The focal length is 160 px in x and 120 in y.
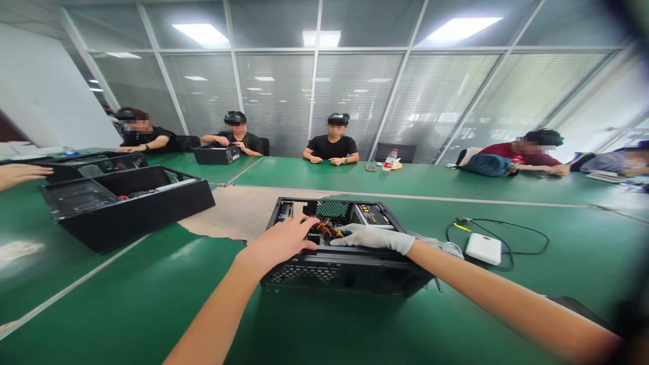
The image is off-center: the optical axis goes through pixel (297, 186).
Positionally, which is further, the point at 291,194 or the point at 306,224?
the point at 291,194

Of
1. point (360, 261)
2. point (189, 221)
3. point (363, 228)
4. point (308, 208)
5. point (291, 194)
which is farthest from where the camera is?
point (291, 194)

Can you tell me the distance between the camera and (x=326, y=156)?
1589 mm

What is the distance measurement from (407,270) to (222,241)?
0.522 metres

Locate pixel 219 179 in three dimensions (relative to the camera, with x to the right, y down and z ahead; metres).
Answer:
(-0.519, -0.058, 1.061)

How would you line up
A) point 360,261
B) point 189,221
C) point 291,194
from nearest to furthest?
point 360,261 → point 189,221 → point 291,194

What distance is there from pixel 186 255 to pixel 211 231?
120 mm

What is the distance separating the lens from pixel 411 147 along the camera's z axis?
213.4 centimetres

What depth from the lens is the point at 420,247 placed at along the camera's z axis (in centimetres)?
28.8

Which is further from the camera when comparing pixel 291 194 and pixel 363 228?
pixel 291 194

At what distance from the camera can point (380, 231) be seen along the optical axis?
0.340m

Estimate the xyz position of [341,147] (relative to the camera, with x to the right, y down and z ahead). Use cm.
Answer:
(43.8, -51.3, 159.1)

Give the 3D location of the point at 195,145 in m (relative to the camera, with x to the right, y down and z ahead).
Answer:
(-1.802, -0.961, 2.809)

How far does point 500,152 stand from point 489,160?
727mm

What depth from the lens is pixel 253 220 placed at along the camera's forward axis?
655mm

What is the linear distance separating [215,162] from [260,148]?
1.816 feet

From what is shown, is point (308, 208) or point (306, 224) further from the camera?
point (308, 208)

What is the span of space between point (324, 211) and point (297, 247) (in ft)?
1.026

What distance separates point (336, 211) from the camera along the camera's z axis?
571mm

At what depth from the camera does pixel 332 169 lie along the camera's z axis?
1.399 metres

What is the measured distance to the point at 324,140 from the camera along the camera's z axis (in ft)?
5.244

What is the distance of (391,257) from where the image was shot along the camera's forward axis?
1.087 ft

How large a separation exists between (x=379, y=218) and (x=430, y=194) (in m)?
0.879
